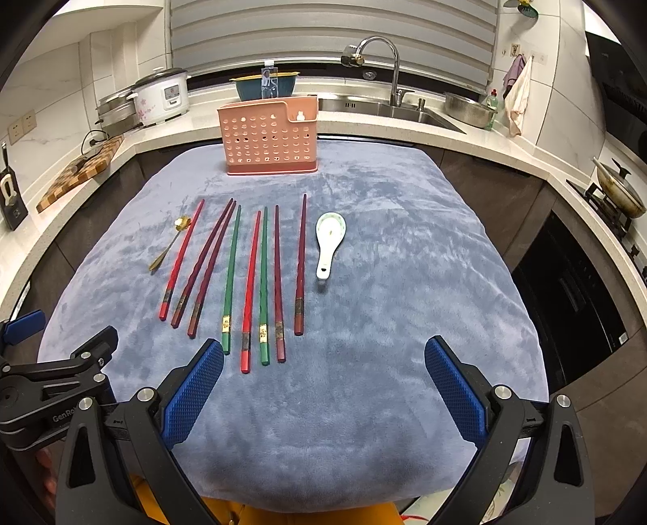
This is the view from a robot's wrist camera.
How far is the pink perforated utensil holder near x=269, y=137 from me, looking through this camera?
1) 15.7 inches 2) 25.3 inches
1) 15.7 inches
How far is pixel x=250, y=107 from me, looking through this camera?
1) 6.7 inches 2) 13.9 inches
2) 13.9 inches
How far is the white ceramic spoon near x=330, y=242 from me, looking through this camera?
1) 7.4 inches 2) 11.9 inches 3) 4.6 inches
2) 11.9 inches
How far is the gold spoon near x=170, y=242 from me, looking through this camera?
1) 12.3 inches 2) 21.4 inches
1) 12.3 inches
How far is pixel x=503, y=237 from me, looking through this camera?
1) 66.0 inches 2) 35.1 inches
2) 35.1 inches
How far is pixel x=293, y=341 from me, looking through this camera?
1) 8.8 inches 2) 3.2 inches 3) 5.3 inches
1) 8.8 inches
